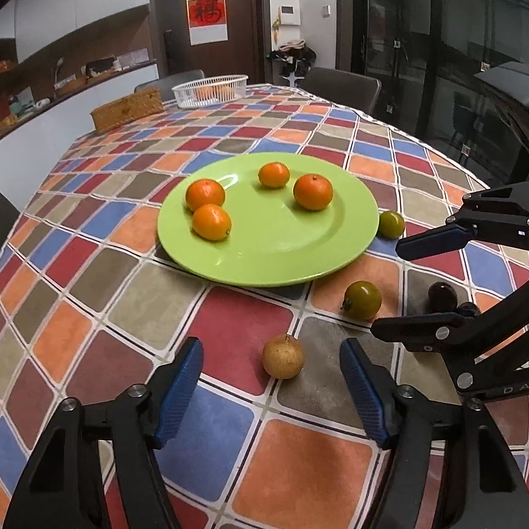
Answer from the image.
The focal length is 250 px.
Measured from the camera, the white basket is 59.5 centimeters away.
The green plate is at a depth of 22.2 centimeters.
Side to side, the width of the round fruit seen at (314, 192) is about 3.9 centimeters.
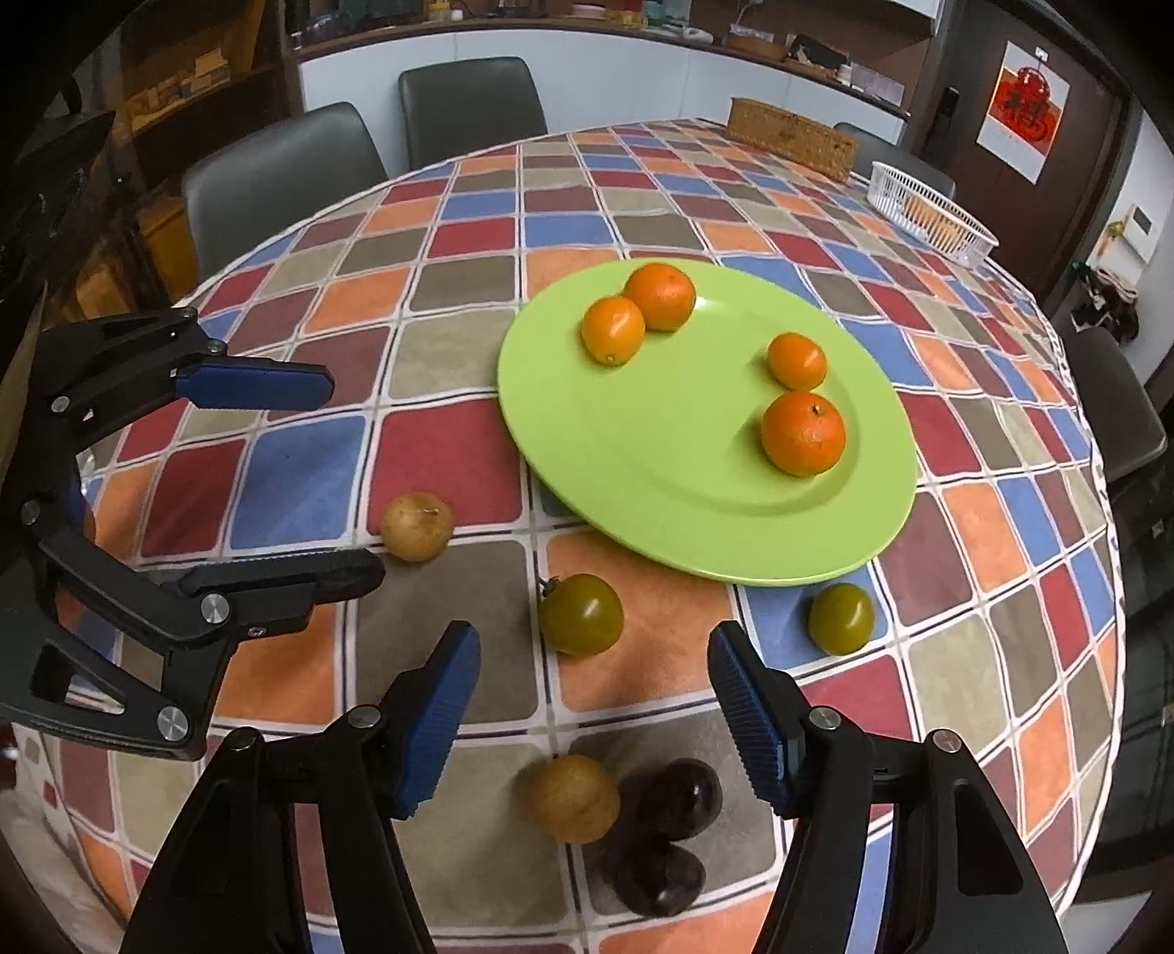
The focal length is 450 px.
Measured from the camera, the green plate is 19.8 centimeters away.
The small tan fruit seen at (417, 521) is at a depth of 15.0 centimeters.
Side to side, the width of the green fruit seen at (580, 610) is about 2.7 centimeters.
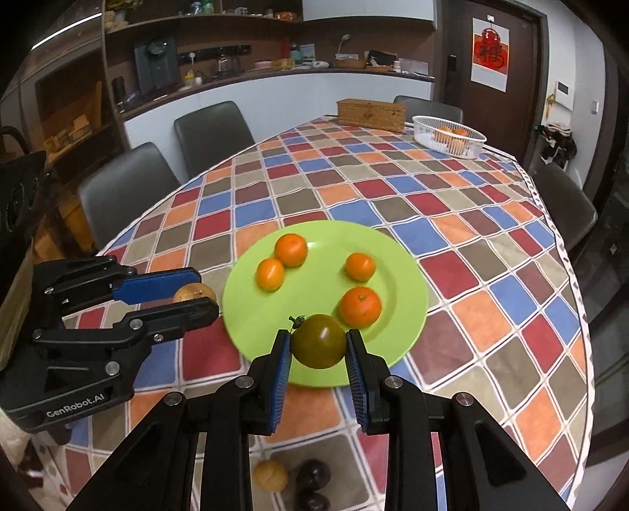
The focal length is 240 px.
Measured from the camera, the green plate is 24.0 centimeters away.
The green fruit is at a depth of 10.7 centimeters.
